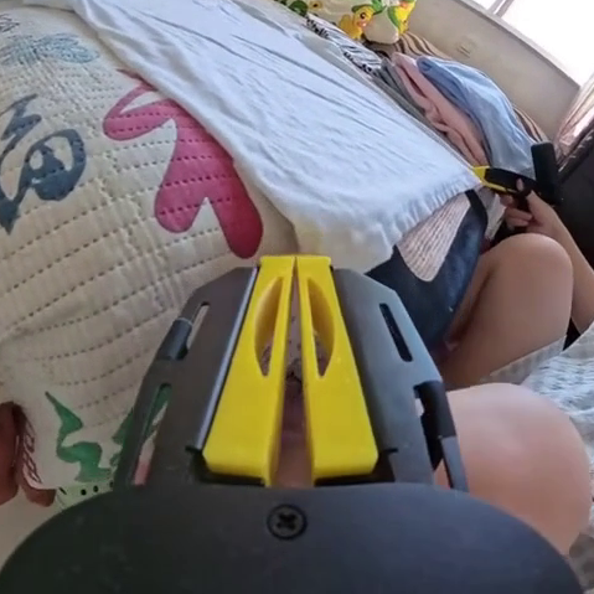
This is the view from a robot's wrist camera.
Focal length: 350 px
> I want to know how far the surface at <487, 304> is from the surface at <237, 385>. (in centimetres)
About 58.7 cm apart.
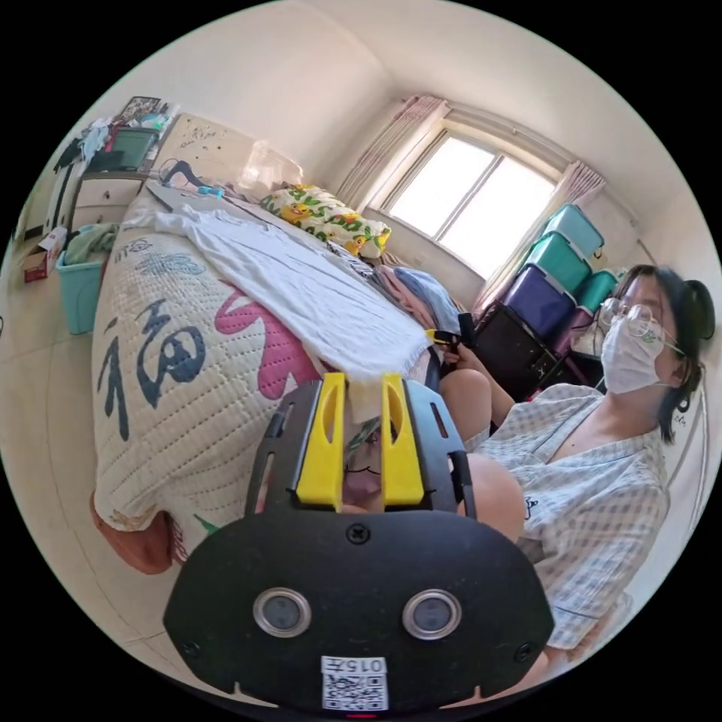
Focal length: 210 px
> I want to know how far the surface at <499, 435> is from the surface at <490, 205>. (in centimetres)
About 259.7 cm apart.
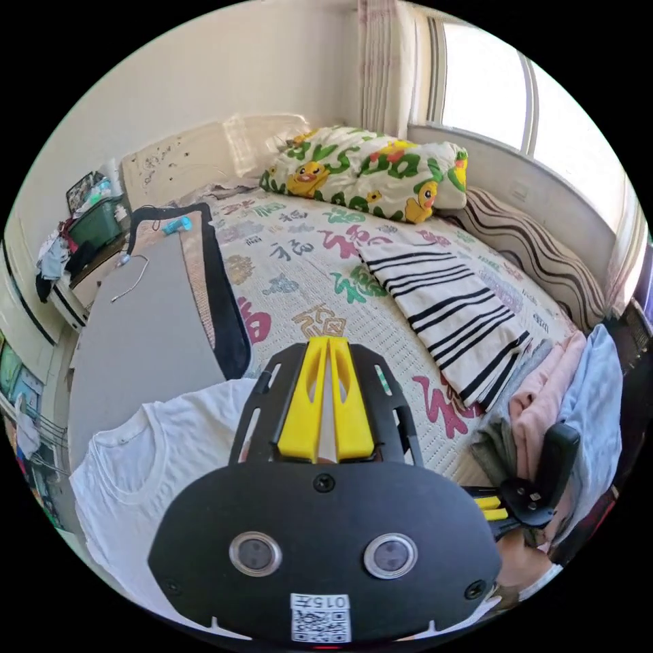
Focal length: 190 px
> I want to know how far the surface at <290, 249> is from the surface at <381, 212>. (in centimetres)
About 46.3 cm apart.
